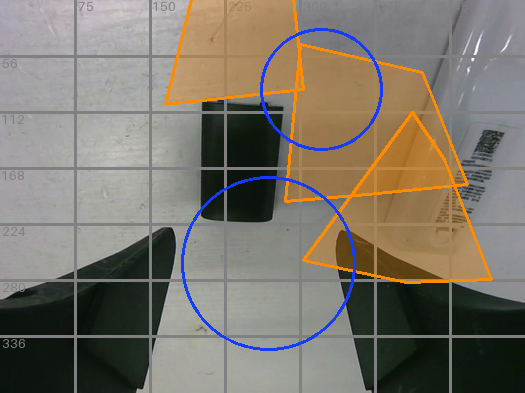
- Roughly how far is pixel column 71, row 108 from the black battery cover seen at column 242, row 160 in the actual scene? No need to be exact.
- 9 cm
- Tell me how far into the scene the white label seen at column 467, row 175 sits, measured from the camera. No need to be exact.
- 16 cm
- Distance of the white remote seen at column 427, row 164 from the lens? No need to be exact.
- 16 cm
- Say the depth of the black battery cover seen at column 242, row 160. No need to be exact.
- 16 cm
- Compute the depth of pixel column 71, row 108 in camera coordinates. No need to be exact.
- 16 cm
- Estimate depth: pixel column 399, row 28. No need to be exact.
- 15 cm
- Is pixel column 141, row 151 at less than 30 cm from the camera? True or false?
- true
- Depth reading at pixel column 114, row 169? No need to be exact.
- 17 cm
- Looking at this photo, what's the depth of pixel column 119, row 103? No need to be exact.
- 16 cm
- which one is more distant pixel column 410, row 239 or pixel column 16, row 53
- pixel column 410, row 239
